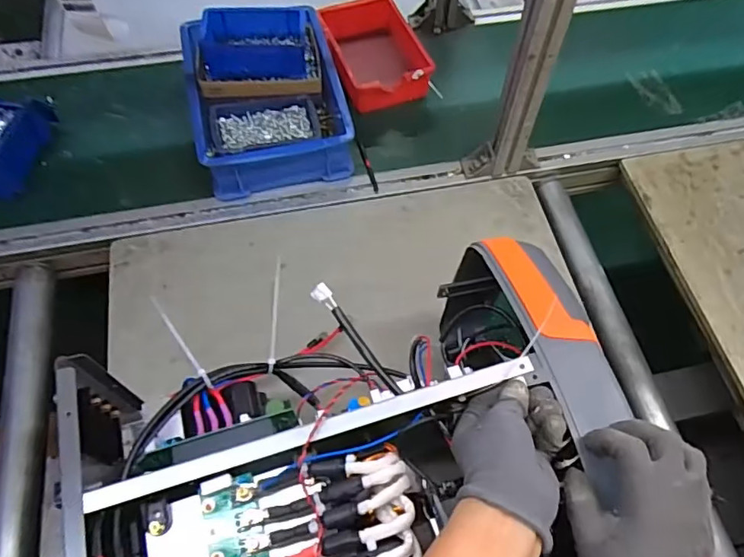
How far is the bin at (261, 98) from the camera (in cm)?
79.6
